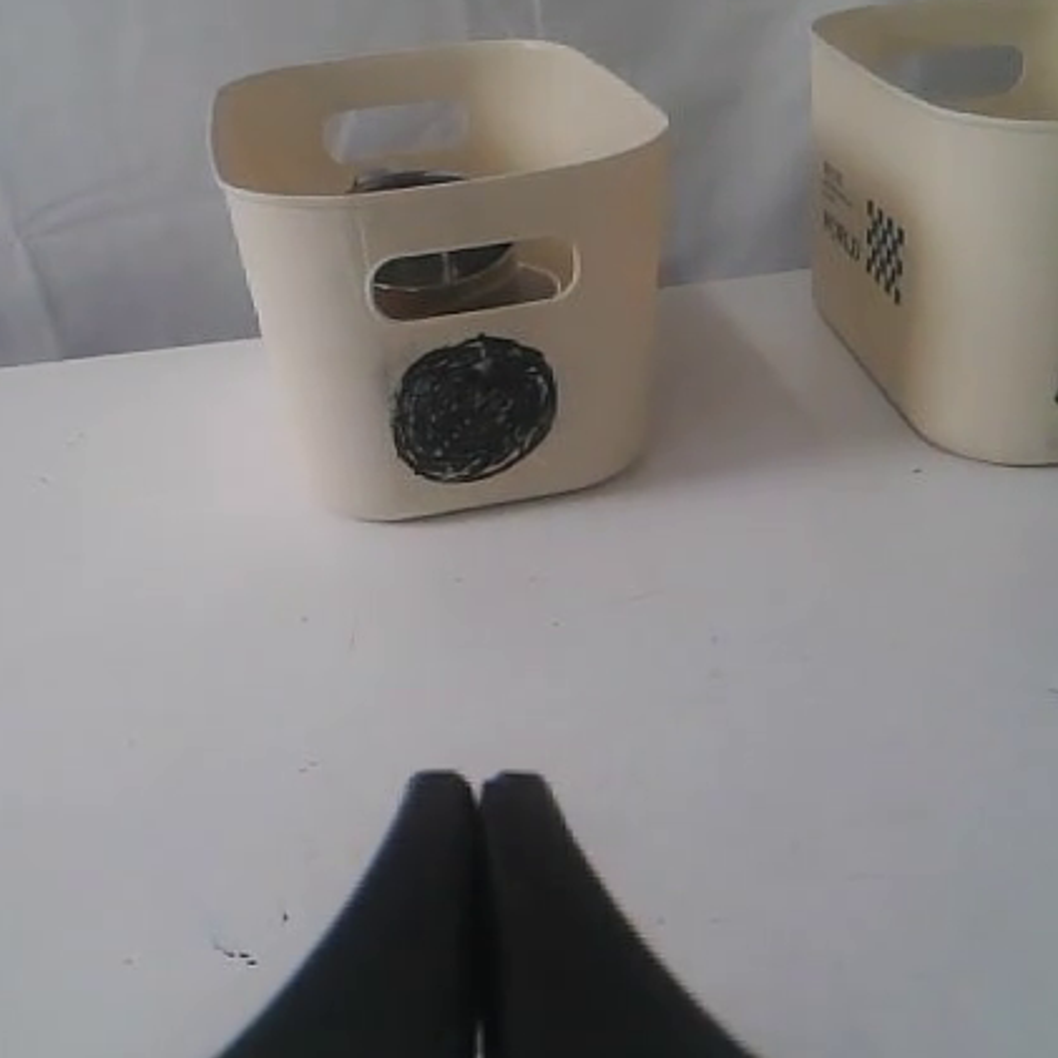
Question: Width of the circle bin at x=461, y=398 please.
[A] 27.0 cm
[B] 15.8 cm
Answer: [B] 15.8 cm

